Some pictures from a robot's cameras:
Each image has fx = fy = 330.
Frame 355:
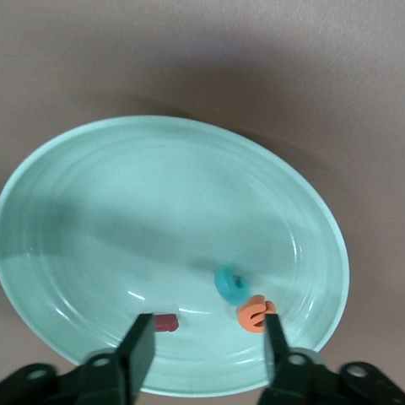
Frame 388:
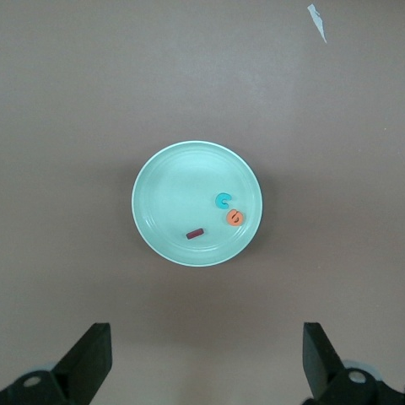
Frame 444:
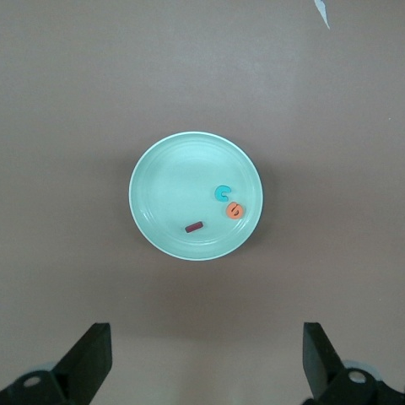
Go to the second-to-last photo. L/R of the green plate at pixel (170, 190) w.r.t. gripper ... left
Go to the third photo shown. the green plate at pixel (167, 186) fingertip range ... 35.8 cm
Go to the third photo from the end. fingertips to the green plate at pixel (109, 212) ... 8.6 cm
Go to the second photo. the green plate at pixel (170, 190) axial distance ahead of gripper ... 35.3 cm
